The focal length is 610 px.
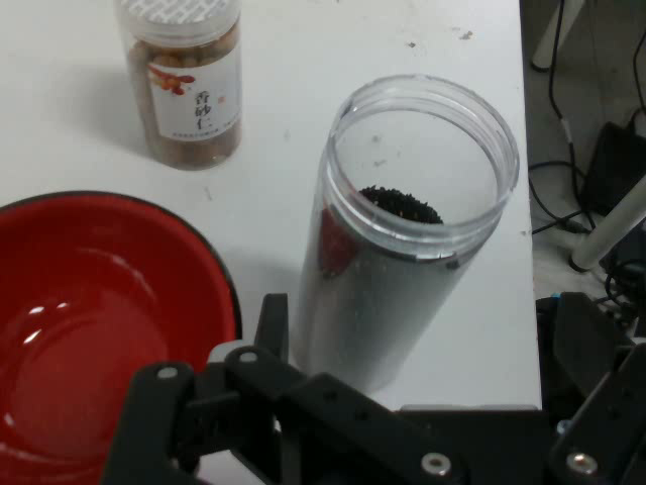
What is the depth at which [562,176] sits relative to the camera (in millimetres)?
1113

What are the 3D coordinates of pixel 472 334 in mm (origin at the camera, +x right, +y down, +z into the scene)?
(86, 54, 356)

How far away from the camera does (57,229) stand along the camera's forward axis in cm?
30.8

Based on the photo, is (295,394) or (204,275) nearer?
(295,394)

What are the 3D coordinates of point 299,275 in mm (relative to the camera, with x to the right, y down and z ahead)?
(-15, 20, 364)

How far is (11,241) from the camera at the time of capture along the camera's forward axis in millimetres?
301

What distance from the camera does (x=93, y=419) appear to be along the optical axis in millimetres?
305

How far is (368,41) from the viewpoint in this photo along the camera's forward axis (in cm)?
46.7

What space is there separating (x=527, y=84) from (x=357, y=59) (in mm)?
848

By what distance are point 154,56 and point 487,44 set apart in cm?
27.6

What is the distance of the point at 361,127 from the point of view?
211 millimetres

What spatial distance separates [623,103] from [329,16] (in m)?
0.938

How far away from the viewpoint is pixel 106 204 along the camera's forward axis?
1.000ft

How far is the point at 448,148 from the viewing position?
0.219 meters

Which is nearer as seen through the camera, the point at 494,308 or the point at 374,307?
the point at 374,307

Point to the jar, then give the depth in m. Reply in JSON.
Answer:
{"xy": [405, 272], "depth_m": 0.201}

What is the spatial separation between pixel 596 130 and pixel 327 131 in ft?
2.987
